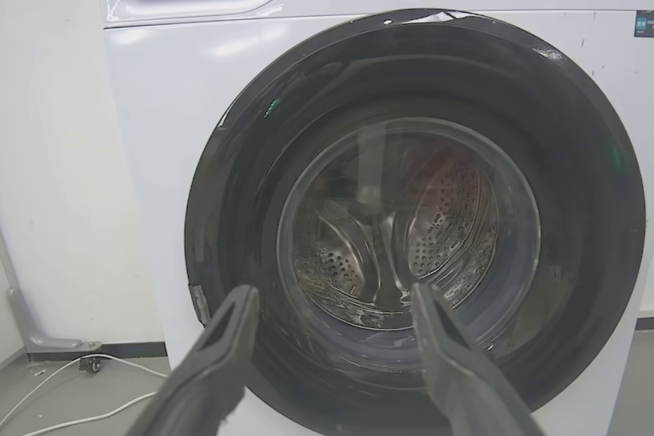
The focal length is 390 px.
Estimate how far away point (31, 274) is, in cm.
106.5
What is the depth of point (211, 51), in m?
0.39
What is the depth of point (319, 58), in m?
0.36
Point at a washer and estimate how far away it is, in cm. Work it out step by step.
Pixel: (379, 146)
Edges: (149, 262), (648, 262)
Apparent size = 648 − 149 = 499 px
Real size ≈ 55.3 cm
Depth = focal length × real size / apparent size = 390 × 55.3 / 499 = 43.2 cm
